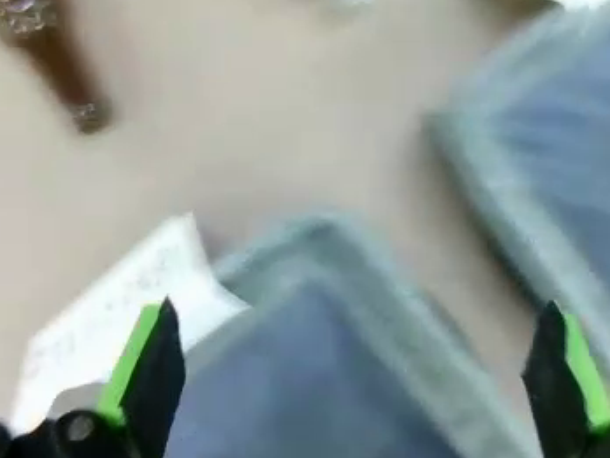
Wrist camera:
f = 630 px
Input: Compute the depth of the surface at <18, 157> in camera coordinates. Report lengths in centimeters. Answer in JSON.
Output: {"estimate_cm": 30.2}
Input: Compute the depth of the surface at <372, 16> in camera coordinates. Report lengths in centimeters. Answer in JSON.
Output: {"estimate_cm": 31.3}
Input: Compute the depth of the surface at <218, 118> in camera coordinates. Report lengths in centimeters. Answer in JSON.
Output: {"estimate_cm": 30.8}
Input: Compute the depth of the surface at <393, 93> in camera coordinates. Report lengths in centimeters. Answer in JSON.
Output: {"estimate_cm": 31.0}
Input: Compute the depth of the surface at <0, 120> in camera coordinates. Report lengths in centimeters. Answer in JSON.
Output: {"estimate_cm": 30.3}
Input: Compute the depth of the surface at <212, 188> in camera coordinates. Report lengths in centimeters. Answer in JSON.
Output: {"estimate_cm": 30.5}
